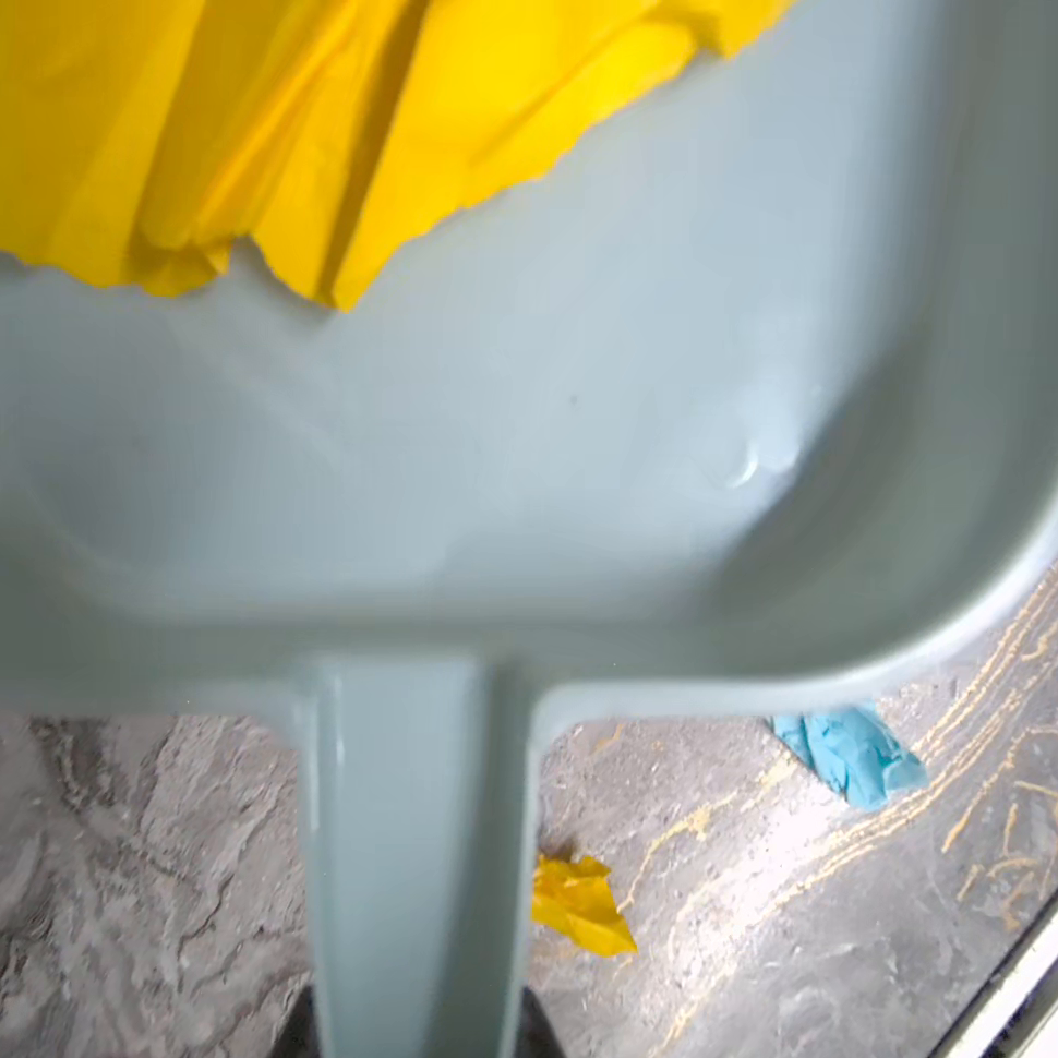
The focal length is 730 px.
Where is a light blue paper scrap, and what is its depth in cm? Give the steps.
Pixel: (849, 747)
Edge pixels: (820, 778), (880, 721)
Size in pixels = √((880 − 820)² + (778 − 721)²) = 83 px
Physical size ≈ 3.0 cm
Depth = focal length × physical size ÷ size in pixels = 730 × 3.0 ÷ 83 = 26.4 cm
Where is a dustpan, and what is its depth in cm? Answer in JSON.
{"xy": [688, 447], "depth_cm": 8.1}
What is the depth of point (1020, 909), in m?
0.273
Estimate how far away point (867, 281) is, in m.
0.076
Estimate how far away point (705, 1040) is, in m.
0.295
